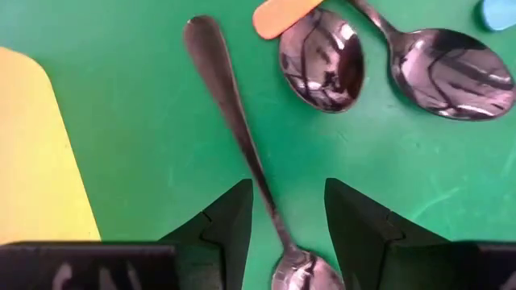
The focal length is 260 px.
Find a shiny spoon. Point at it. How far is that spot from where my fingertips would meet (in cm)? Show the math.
Where the fingertips would meet: at (286, 191), depth ~ 10.9 cm
Shiny spoon: at (450, 73), depth ~ 12.4 cm
Forward = object depth - fingertip depth = 12.4 - 10.9 = 1.5 cm
Right of the fingertips ~ 8.0 cm
Down from the fingertips ~ -5.3 cm
Total distance = sqrt(forward**2 + right**2 + down**2) = sqrt(1.5**2 + 8.0**2 + (-5.3)**2) = 9.7 cm
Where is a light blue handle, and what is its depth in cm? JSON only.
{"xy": [501, 12], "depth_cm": 12.4}
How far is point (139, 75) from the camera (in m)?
0.146
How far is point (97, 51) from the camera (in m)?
0.146
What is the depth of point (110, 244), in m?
0.037
